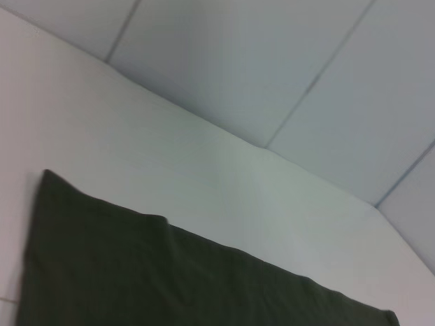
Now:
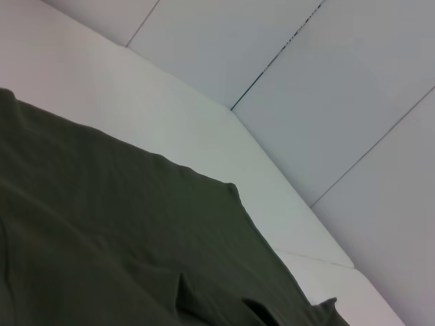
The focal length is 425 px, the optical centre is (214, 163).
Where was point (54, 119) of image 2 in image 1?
[202, 244]
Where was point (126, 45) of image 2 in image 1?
[266, 147]
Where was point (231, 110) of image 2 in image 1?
[376, 207]
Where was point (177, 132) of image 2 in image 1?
[322, 243]
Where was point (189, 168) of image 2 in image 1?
[340, 293]
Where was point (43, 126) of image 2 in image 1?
[192, 254]
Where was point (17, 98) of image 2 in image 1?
[169, 223]
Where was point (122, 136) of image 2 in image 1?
[267, 255]
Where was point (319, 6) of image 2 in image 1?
out of view
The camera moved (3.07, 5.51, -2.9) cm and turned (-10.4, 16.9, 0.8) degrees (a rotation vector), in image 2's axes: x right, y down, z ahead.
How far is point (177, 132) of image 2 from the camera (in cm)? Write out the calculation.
In image 1: (322, 243)
Lens distortion: small
Without the rotation = (322, 243) rotated by (10.4, -16.9, -0.8) degrees = (194, 163)
Disparity in y = 163 - 132 = 31 px
Pixels from centre = 163 - 163 = 0 px
Depth = (focal length * move down - pixels from centre * move ahead) / disparity = (425 * 5.51 - 0 * (-2.9)) / 31 = (2341.75 - 0) / 31 = 2341.75 / 31 = 75.5 cm
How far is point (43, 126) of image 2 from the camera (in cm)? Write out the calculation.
In image 1: (192, 254)
Lens distortion: small
Without the rotation = (192, 254) rotated by (10.4, -16.9, -0.8) degrees = (63, 179)
Disparity in y = 179 - 126 = 53 px
Pixels from centre = 179 - 163 = 16 px
Depth = (focal length * move down - pixels from centre * move ahead) / disparity = (425 * 5.51 - 16 * (-2.9)) / 53 = (2341.75 - (-46.4)) / 53 = 2388.15 / 53 = 45.1 cm
